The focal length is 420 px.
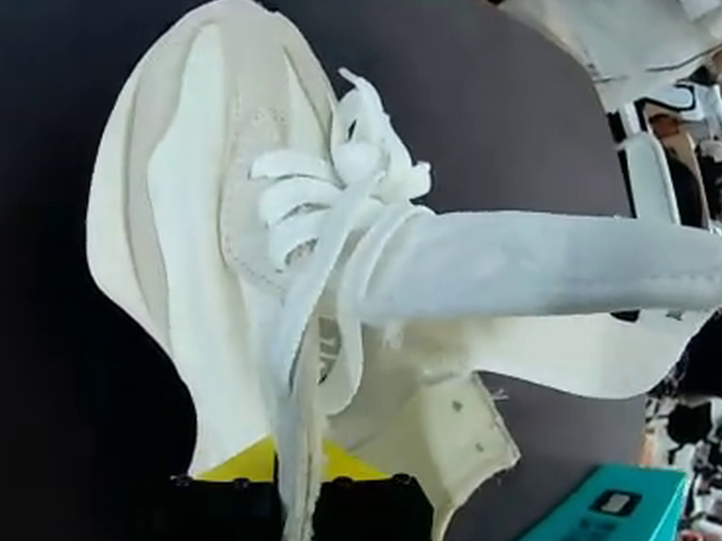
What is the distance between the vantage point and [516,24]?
0.51 m

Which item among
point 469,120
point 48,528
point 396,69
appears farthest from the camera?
point 469,120

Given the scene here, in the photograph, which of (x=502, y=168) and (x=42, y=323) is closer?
(x=42, y=323)

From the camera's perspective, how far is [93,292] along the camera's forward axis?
0.597 feet

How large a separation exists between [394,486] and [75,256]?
189 mm

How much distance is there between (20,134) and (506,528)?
1.670ft

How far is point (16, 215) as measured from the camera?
0.528ft

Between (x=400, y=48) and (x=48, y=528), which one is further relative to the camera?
(x=400, y=48)

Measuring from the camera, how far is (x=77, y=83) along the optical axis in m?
0.19

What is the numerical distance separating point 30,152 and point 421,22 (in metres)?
0.37

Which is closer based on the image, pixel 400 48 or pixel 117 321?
pixel 117 321

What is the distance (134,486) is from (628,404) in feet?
2.23

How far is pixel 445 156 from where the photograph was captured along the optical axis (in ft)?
1.14

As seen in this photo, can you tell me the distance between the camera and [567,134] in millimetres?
517

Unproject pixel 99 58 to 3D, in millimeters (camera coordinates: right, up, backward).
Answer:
(-155, 134, -194)

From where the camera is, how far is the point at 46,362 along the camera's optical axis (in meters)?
0.16

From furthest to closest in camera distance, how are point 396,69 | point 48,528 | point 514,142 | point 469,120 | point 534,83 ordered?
point 534,83 > point 514,142 > point 469,120 > point 396,69 > point 48,528

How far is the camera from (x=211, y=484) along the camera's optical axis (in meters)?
0.08

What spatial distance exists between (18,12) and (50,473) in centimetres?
28.7

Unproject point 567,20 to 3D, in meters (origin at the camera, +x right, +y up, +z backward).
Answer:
(0.453, 0.511, -0.677)

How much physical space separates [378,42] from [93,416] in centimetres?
35.3

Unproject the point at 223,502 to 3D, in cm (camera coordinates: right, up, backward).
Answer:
(-2.7, -4.9, -7.4)

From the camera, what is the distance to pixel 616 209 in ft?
1.95
